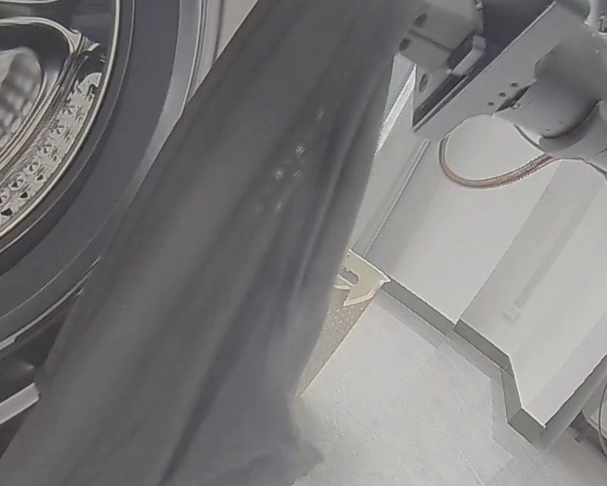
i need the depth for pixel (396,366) About 148.9 centimetres.
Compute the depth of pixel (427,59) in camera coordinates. About 17.1 centimetres.
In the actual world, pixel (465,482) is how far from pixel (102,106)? About 121.6 centimetres.
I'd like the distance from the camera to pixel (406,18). About 14.1 centimetres.
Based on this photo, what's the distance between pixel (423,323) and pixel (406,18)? About 231.6 centimetres.
